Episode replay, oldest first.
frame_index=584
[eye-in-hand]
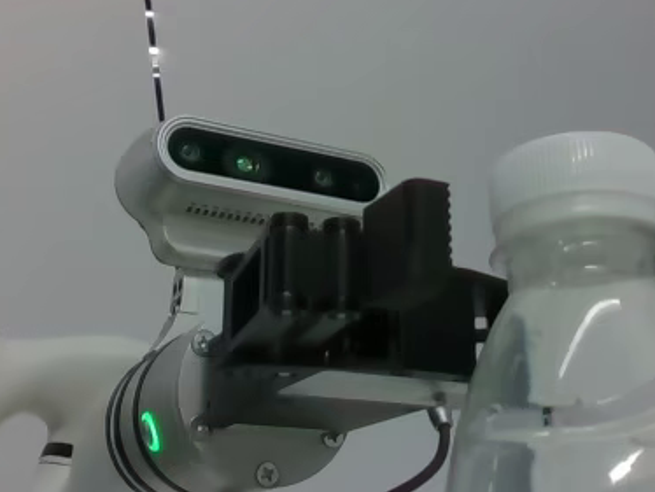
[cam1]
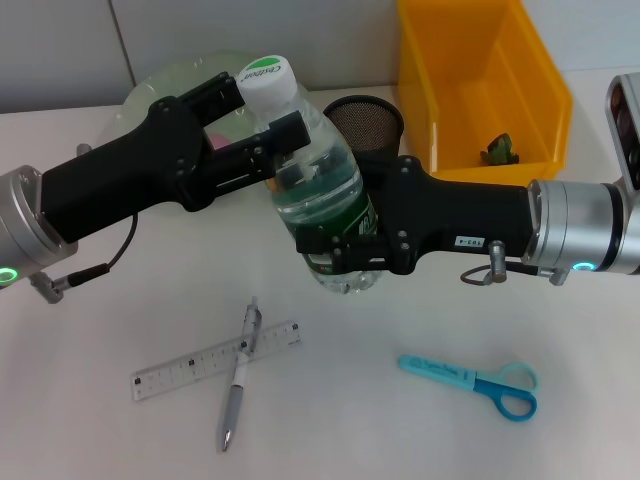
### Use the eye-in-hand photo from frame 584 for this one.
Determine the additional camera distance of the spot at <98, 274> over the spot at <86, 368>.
It's 0.366 metres farther away.

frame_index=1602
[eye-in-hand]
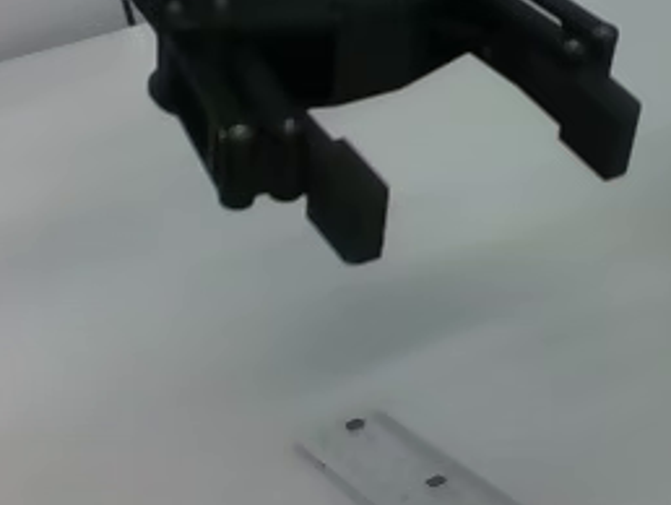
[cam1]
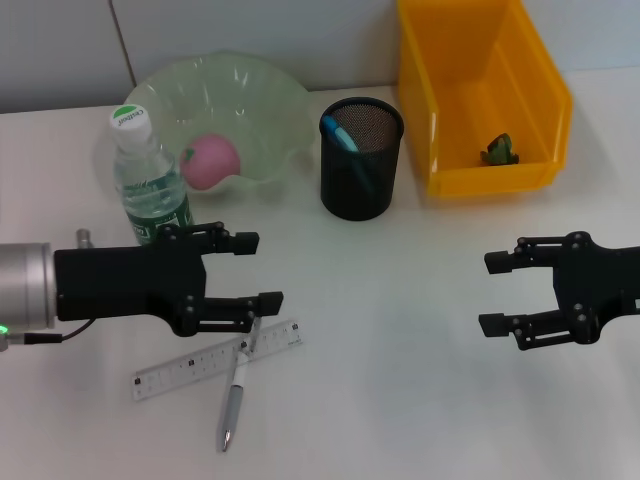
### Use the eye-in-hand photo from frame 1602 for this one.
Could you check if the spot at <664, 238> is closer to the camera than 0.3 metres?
nope

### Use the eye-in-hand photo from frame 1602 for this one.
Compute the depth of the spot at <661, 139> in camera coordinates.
That's 0.616 metres.

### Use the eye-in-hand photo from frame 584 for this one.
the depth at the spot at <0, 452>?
The camera is 0.708 metres from the spot at <0, 452>.

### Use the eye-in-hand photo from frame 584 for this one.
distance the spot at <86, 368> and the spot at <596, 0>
Approximately 0.592 metres.

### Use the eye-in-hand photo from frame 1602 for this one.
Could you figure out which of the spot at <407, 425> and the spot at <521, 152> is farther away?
My answer is the spot at <521, 152>.

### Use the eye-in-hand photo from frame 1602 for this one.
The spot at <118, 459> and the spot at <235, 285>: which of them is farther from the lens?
The more distant is the spot at <235, 285>.

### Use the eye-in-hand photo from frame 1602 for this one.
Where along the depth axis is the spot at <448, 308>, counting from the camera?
That's 0.535 metres.

